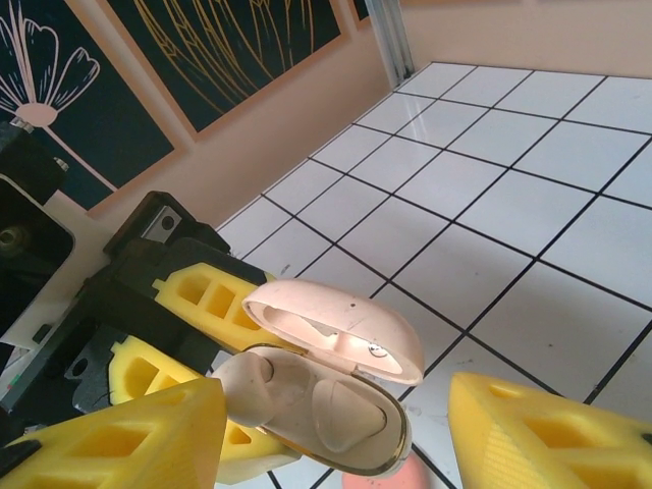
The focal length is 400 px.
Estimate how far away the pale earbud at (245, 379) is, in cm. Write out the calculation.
True size ≈ 1.8 cm
Opposite edges: (235, 354), (263, 424)
Size in the image = √((263 − 235)² + (424 − 354)²) = 75 px
Distance = focal length × true size / size in the image = 400 × 1.8 / 75 = 9.6 cm
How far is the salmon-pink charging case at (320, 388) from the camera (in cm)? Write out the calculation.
True size ≈ 4.2 cm
Opposite edges: (296, 450), (358, 297)
Size in the image = √((358 − 296)² + (450 − 297)²) = 165 px
Distance = focal length × true size / size in the image = 400 × 4.2 / 165 = 10.2 cm
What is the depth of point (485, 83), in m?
0.613
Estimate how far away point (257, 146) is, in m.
0.692
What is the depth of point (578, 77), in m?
0.531
